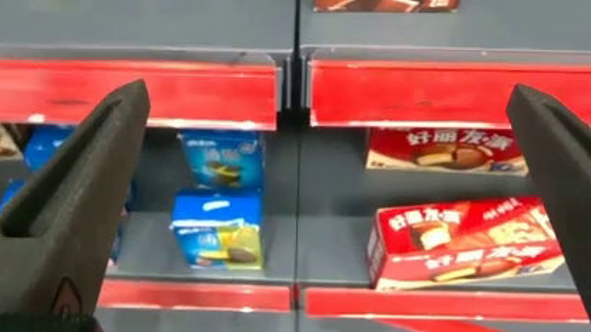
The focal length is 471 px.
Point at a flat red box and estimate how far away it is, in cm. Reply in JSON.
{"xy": [471, 243], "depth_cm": 52.4}
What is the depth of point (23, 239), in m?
0.07
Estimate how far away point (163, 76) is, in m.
0.28
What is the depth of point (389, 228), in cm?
53.7
